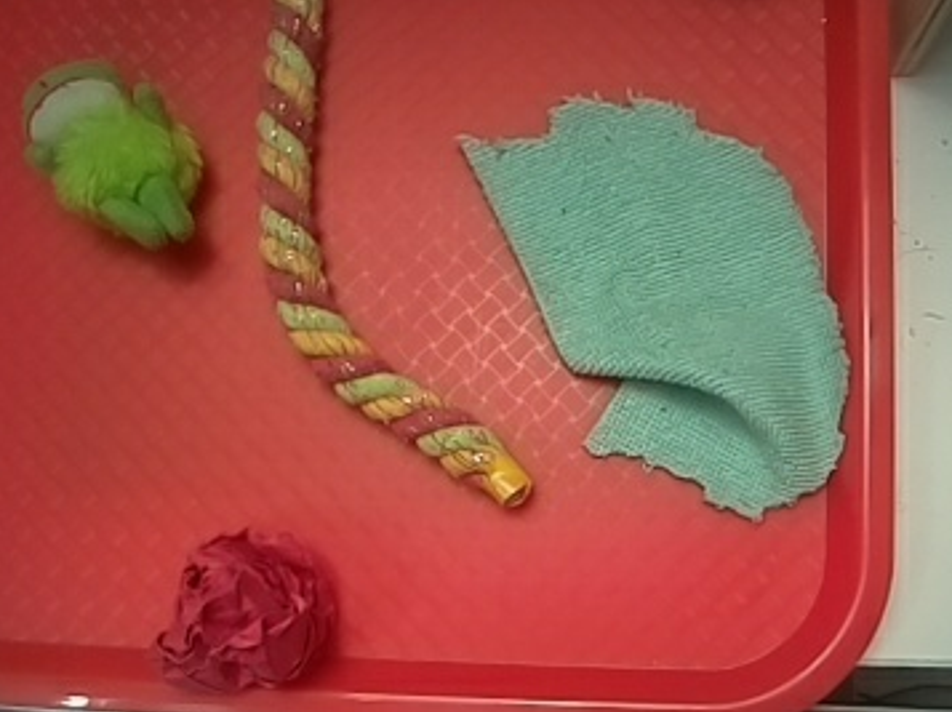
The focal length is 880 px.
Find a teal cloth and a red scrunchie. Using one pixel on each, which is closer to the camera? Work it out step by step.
Teal cloth: pixel (692, 297), depth ≈ 28.6 cm
Red scrunchie: pixel (246, 614), depth ≈ 25.2 cm
Comparison: 25.2 < 28.6
Closer to the camera: red scrunchie
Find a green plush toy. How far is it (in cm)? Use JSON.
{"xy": [116, 153], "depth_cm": 26.7}
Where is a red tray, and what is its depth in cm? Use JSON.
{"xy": [641, 604], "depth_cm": 28.3}
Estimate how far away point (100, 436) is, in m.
0.290
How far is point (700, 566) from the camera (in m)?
0.284
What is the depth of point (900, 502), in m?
0.287
